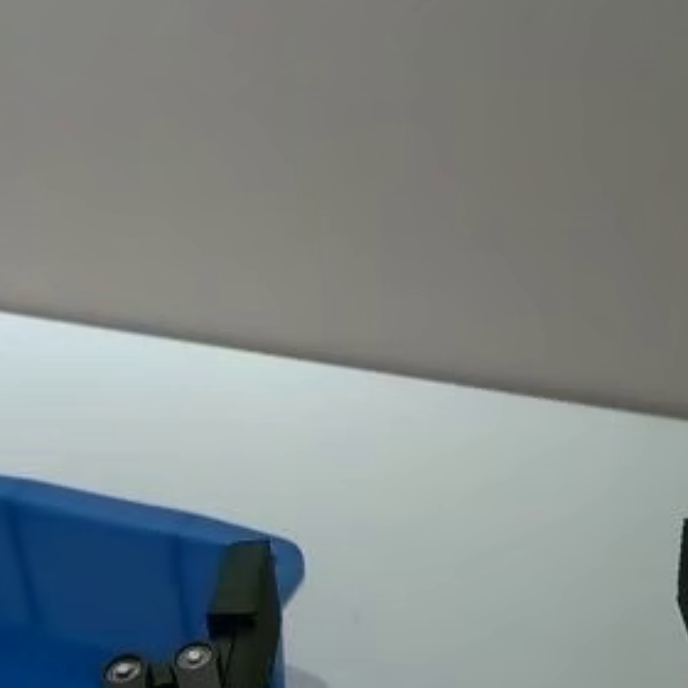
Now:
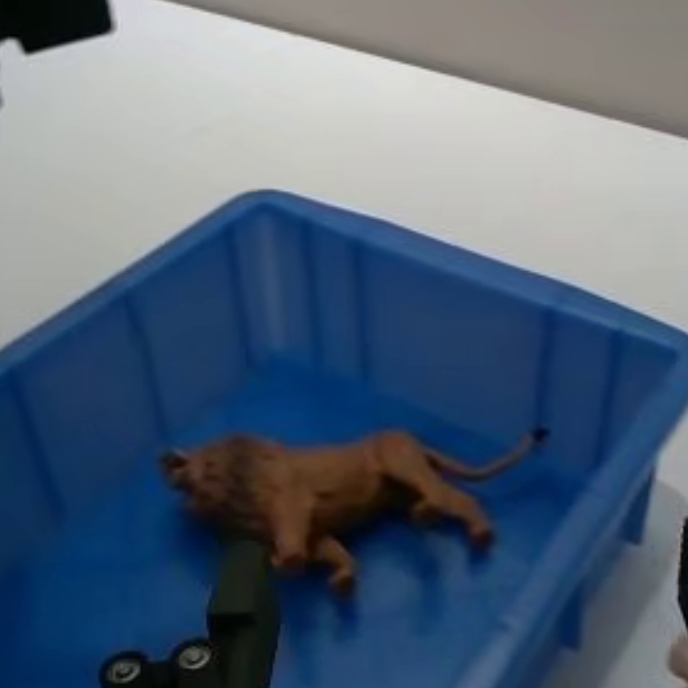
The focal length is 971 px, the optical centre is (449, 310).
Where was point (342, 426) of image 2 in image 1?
[13, 671]
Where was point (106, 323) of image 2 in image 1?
out of view
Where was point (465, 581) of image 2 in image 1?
out of view
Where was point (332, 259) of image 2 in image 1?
out of view
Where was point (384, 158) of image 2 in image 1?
[68, 414]
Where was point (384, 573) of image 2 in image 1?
out of view
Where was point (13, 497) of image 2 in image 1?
out of view
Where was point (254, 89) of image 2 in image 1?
out of view
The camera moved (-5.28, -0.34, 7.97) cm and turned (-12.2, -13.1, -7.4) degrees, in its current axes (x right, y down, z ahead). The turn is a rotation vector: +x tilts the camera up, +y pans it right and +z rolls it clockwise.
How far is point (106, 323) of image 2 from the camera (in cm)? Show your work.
Match in image 1: out of view, so can't triangulate
Depth by eye ≈ 30.4 cm
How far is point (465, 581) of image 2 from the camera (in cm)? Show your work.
Match in image 1: out of view, so can't triangulate
Depth by eye ≈ 30.9 cm
